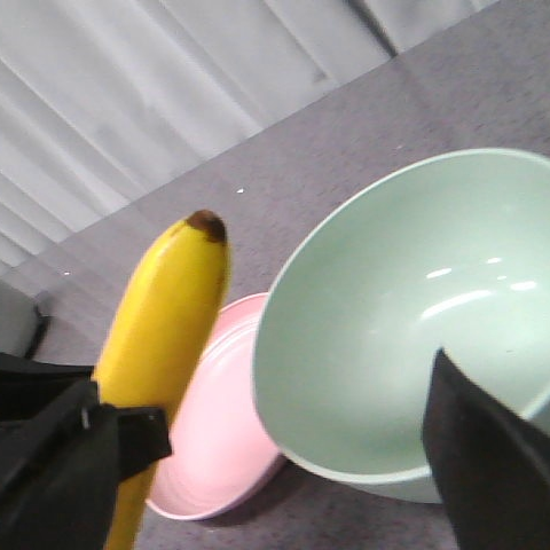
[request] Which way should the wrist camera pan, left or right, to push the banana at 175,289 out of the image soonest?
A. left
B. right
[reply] B.
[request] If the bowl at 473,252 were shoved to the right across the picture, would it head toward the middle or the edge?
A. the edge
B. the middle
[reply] A.
